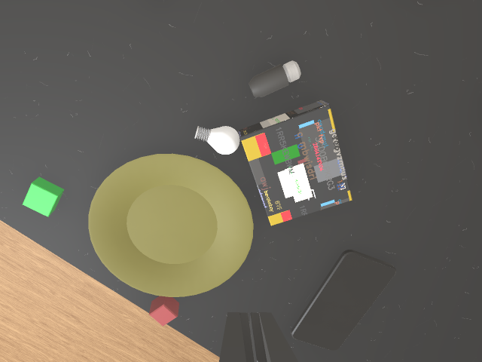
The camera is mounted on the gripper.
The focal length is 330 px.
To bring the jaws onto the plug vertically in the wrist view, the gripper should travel 5.1 cm up.
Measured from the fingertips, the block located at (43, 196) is 33.1 cm away.
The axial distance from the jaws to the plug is 25.3 cm.
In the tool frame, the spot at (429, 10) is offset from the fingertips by 19.0 cm right, 11.0 cm up and 27.5 cm forward.
